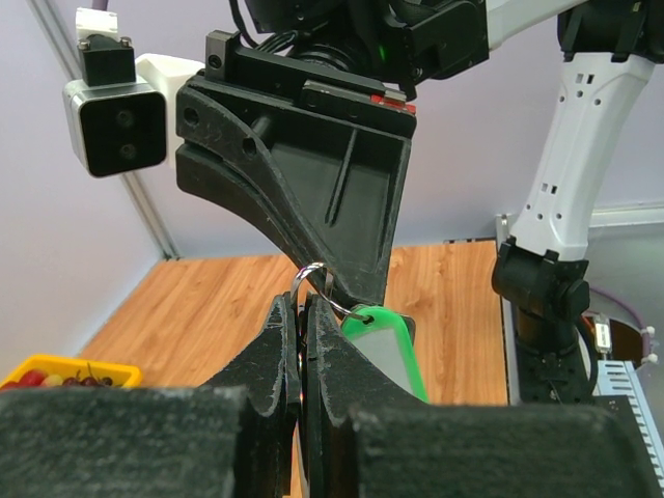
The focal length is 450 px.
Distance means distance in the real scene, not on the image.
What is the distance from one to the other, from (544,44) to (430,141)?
0.693ft

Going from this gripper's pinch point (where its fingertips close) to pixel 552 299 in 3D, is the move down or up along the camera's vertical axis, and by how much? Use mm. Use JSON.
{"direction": "down", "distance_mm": 33}

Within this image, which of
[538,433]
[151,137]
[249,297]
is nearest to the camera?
[538,433]

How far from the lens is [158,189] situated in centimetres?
96.2

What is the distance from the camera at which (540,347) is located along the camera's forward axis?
539 mm

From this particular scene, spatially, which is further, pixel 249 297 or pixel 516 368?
pixel 249 297

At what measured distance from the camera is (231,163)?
188mm

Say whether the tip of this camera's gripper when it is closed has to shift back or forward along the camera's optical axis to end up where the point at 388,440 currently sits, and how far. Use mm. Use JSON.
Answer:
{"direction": "back", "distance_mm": 117}

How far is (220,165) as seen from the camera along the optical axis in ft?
0.645

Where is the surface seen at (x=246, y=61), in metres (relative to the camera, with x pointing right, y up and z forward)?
(-0.037, 0.081, 0.193)

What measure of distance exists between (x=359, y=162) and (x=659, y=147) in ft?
2.311

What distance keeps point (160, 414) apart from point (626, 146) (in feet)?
2.730

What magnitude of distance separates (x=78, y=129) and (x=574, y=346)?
21.56 inches

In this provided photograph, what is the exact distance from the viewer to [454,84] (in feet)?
2.345

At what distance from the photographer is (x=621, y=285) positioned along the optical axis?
0.620m

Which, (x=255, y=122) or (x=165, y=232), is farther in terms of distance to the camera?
(x=165, y=232)

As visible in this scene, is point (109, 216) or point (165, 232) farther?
point (165, 232)

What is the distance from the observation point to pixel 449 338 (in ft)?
2.013

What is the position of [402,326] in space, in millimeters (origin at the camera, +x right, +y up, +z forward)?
(21, -24, 141)

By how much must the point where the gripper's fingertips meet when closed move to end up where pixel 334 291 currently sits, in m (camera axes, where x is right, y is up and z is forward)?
(0.011, 0.005, 0.001)

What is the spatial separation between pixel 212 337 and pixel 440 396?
37.9 cm

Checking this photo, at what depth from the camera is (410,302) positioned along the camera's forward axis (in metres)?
0.691

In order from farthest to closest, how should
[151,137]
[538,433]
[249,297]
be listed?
[249,297], [151,137], [538,433]

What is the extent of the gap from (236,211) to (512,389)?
0.449 metres

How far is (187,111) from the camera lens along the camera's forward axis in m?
0.187

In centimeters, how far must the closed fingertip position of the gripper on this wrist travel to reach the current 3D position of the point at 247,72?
11.1

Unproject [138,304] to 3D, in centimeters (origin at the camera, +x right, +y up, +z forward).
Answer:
(-38.6, -11.1, 87.0)
